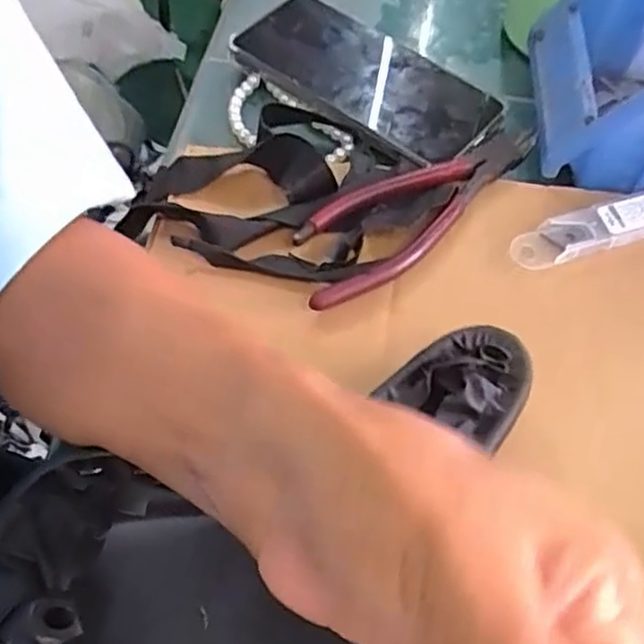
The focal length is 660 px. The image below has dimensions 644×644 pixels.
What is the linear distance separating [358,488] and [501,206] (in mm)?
279

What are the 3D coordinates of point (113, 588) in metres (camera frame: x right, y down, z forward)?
(-0.074, 0.094, 0.217)

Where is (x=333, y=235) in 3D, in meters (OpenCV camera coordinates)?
(0.006, -0.042, 0.355)

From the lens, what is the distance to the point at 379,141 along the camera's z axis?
40.4cm

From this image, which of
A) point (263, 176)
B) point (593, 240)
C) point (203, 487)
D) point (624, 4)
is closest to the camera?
point (203, 487)

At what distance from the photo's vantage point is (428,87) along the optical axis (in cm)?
42.8

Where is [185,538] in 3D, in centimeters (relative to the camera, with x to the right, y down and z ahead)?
(-4.9, 7.8, 22.6)

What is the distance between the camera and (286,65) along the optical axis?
0.433 metres

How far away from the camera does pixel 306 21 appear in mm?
464

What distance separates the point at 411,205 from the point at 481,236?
0.132ft

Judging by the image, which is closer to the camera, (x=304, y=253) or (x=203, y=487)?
(x=203, y=487)

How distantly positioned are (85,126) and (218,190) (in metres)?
0.114

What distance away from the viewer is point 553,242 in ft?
1.171

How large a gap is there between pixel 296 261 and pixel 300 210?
28mm

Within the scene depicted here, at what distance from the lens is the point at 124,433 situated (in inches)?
7.82

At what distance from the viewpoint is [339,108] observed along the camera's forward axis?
1.363 ft

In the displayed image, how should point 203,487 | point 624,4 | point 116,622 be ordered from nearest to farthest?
point 203,487, point 116,622, point 624,4

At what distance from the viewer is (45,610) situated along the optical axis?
0.628 feet

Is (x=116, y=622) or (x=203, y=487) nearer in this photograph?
(x=203, y=487)

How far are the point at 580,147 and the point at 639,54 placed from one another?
4.60 inches

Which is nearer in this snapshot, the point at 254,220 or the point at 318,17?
the point at 254,220

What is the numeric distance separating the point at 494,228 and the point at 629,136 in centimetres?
8.0

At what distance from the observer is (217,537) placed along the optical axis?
22.8cm
